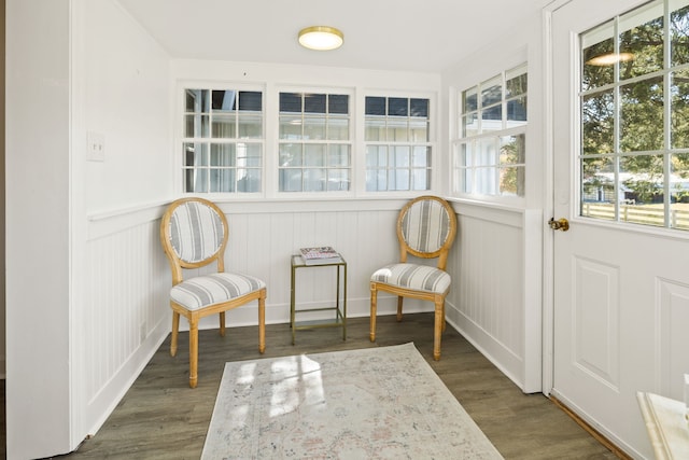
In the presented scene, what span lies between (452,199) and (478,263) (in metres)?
0.61

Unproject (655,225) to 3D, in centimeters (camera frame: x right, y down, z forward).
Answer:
(131, -2, 158)

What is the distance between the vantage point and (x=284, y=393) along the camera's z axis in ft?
7.16

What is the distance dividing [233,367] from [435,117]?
2.71 m

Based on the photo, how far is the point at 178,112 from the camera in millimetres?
3062

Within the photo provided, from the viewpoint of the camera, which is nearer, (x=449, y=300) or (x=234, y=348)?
(x=234, y=348)

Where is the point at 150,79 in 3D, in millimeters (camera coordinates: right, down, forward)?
(-1344, -1042, 2594)

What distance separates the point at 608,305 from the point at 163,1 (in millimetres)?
2804

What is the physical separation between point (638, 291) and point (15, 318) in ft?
8.89

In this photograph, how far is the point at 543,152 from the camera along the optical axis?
2166 millimetres

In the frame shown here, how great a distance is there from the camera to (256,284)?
2664mm

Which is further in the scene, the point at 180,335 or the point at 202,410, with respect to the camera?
the point at 180,335

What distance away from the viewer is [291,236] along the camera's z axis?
3281mm

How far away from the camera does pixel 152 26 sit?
240 cm

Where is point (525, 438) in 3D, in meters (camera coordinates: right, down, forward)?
(0.88, 1.01, 1.81)

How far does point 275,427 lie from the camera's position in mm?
1890

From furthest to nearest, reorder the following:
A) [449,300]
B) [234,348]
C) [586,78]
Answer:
[449,300], [234,348], [586,78]

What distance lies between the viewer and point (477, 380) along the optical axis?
235 cm

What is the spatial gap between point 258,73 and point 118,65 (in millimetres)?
1197

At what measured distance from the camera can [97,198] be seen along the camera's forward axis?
74.9 inches

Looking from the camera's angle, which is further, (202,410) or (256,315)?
(256,315)

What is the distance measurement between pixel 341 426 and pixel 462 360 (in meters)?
1.12

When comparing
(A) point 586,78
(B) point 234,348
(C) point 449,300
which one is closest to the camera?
(A) point 586,78
